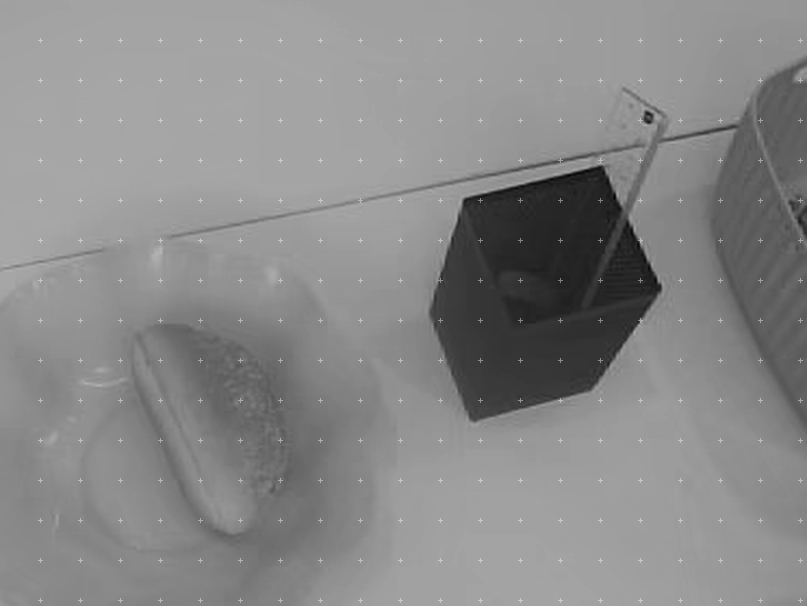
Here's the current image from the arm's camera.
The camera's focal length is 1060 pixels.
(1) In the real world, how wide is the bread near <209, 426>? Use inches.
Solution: Looks like 2.2 inches.
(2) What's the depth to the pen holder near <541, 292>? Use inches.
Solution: Roughly 21.8 inches from the viewpoint.
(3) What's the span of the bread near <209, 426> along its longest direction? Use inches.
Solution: Roughly 4.1 inches.
